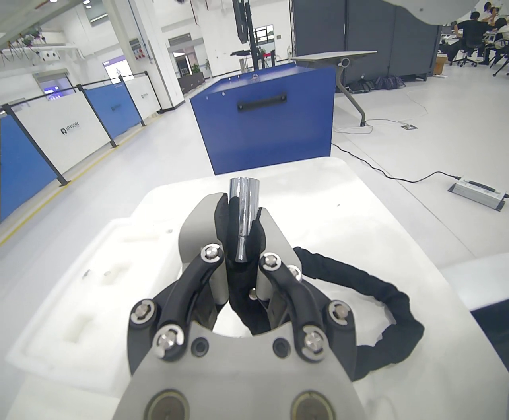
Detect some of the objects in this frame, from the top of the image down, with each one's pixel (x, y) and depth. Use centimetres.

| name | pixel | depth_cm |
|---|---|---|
| white folding table | [340, 60] | 183.1 |
| cardboard box | [438, 66] | 356.1 |
| black bag | [390, 82] | 338.0 |
| black bag | [362, 85] | 356.3 |
| white partition panel | [142, 94] | 492.2 |
| blue partition panel | [113, 103] | 389.0 |
| blue partition panel | [283, 113] | 54.6 |
| white partition panel | [67, 129] | 287.1 |
| white foam tray | [77, 337] | 24.1 |

